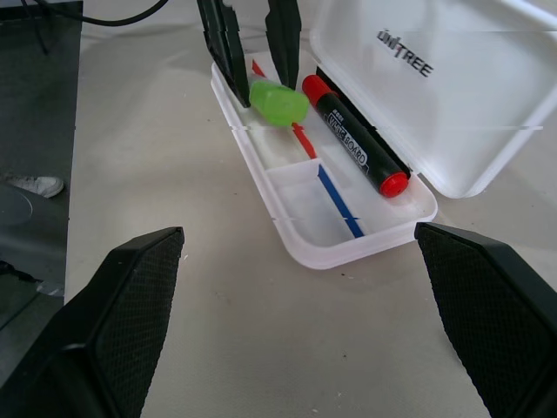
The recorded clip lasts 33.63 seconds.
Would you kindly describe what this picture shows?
Dark gripper fingers frame a light tabletop where an open white case holds a black marker with red ends, while another dark gripper at the top is at a bright green object.
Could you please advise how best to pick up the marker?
Grip gently around its middle
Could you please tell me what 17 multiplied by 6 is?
102
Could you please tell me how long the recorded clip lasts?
33.63 seconds
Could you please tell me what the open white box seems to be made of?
Plastic, it seems
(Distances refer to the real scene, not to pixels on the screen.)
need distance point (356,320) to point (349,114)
143 mm
